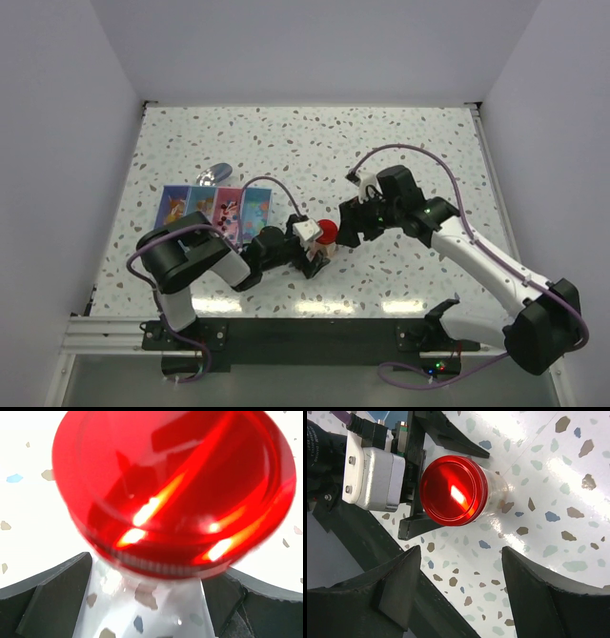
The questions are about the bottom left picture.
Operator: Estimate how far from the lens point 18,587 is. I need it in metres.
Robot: Approx. 0.077 m
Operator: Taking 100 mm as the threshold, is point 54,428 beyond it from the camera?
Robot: Yes
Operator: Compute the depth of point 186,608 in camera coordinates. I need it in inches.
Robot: Approx. 5.7 in
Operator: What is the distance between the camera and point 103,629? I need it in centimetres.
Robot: Approx. 13.4 cm
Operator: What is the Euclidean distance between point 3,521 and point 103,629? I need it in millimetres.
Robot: Approx. 126 mm
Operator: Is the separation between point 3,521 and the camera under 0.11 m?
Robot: No
